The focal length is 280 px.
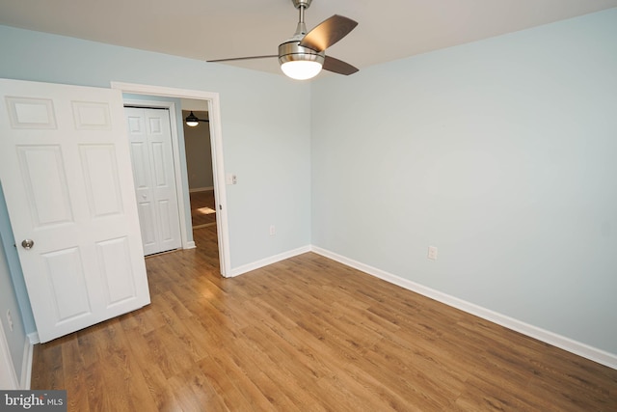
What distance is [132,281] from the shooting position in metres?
2.63

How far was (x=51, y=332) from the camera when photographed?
2244 millimetres

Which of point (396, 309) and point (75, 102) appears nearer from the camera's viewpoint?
point (75, 102)

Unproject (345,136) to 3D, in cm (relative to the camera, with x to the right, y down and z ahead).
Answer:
(47, -87, 346)

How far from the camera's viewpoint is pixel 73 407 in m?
1.68

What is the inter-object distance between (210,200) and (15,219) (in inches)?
240

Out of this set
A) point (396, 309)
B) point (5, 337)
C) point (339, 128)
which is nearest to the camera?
point (5, 337)

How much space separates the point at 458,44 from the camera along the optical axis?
238 cm

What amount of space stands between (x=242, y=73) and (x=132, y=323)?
109 inches

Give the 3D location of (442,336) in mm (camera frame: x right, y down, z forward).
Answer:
(1140, 1103, 2332)

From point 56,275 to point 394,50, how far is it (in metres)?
3.47

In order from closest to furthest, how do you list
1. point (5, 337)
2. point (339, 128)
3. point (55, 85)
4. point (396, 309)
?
1. point (5, 337)
2. point (55, 85)
3. point (396, 309)
4. point (339, 128)

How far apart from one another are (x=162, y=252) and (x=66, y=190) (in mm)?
2196

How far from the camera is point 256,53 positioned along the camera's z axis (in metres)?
2.60

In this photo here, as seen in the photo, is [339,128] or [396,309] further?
[339,128]

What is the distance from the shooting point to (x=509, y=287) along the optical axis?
2391 millimetres

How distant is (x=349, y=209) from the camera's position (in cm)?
360

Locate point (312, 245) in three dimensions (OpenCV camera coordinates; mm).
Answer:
(67, 610, 4246)

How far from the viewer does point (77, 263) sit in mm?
2305

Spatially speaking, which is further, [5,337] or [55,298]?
[55,298]

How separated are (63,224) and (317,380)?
2.31 m

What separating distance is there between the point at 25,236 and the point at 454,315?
3.65m

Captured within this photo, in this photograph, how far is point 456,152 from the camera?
254 centimetres
